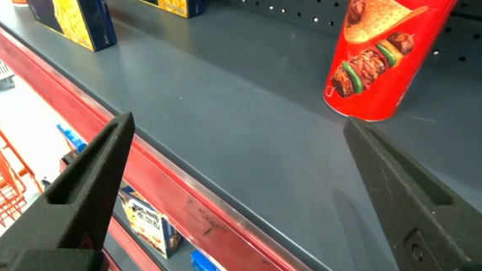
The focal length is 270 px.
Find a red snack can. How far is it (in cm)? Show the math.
Pixel: (399, 8)
Edges: (346, 15), (424, 58)
Size in pixels = sqrt((424 - 346)^2 + (58 - 15)^2) = 89 px
Actual size: about 6.6 cm
Depth = focal length * actual size / size in pixels = 270 * 6.6 / 89 = 20.0 cm
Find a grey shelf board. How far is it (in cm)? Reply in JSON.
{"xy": [215, 75], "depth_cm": 33.1}
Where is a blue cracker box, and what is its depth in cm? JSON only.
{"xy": [67, 4], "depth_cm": 35.4}
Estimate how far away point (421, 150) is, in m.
0.230
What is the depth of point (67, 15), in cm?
37.0
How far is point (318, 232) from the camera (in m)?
0.181
